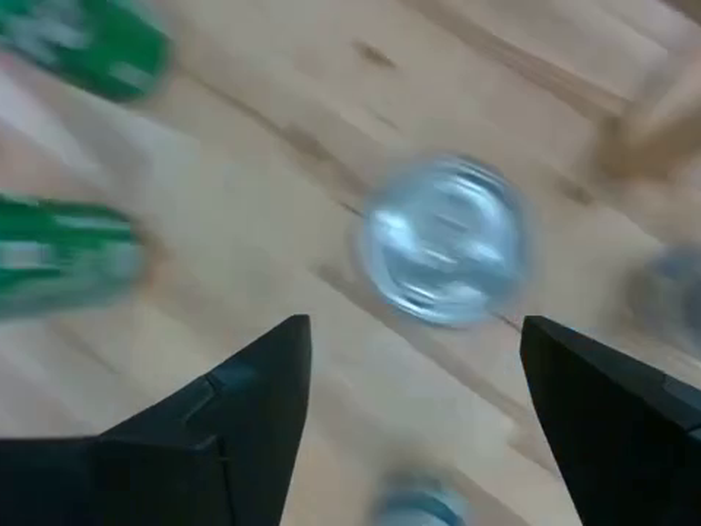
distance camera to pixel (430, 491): 0.25 metres.
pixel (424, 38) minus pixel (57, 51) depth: 0.04 metres.
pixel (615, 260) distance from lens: 0.26 metres.
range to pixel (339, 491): 0.29 metres.
